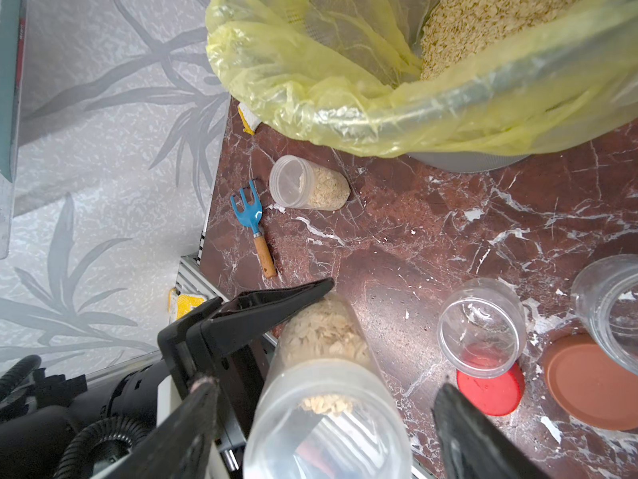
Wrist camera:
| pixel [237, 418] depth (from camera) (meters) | 0.154 |
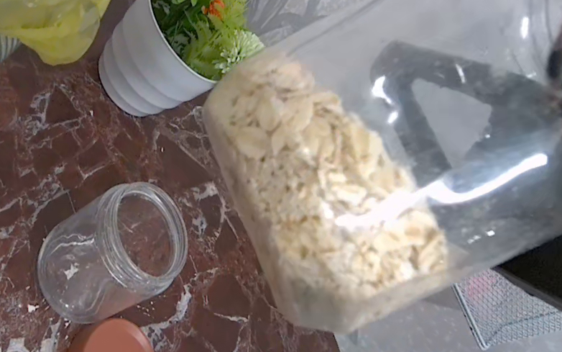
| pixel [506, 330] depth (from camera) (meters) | 0.600 |
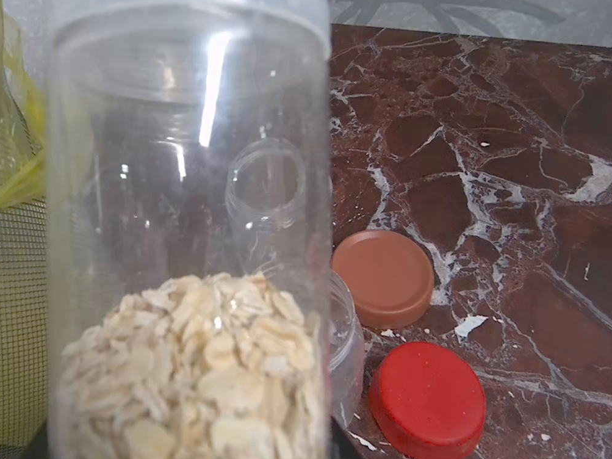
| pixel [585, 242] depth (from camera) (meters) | 0.418 |
